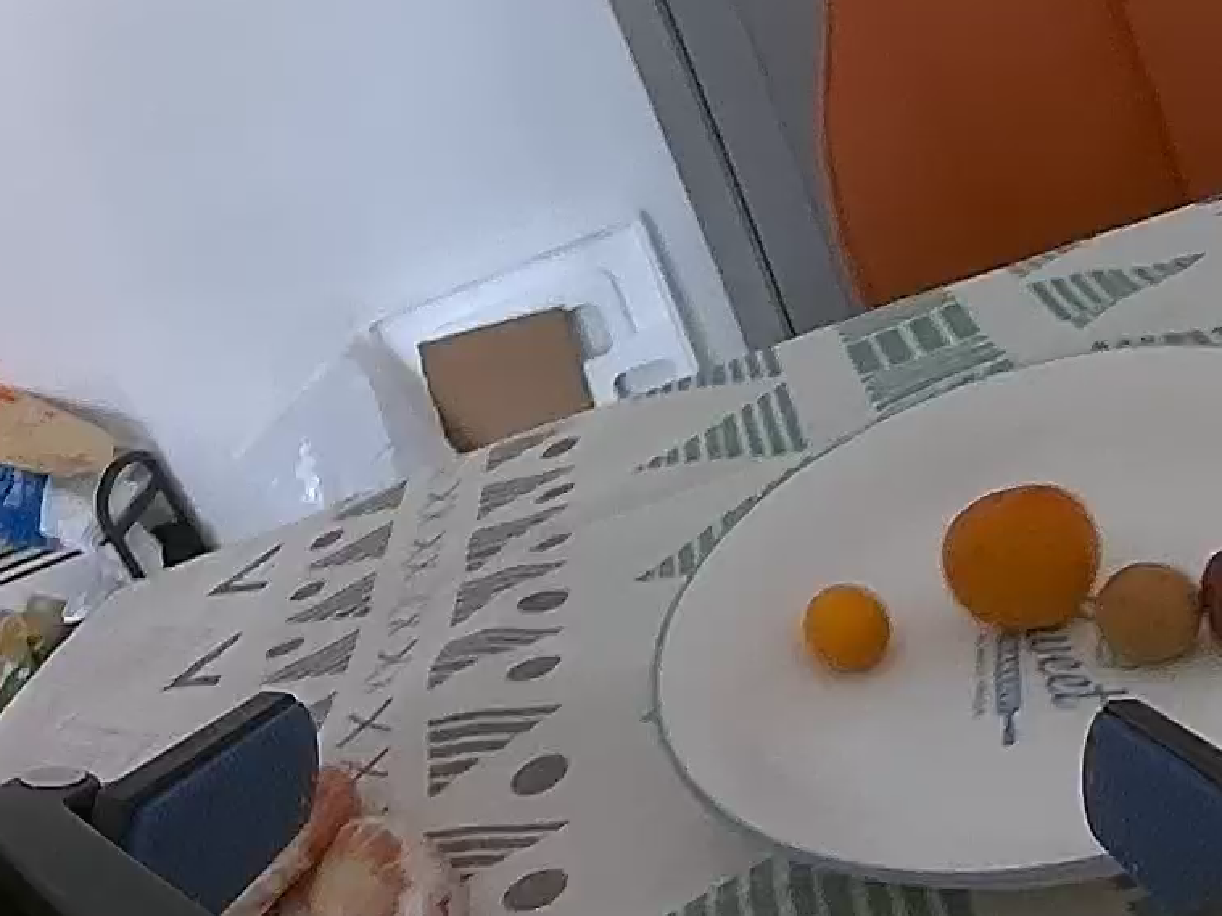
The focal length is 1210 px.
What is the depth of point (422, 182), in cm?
176.1
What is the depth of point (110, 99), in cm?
169.9
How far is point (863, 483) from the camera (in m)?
0.369
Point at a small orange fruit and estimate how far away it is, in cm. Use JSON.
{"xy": [1021, 557], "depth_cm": 30.1}
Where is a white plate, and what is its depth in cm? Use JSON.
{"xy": [921, 767], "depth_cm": 28.7}
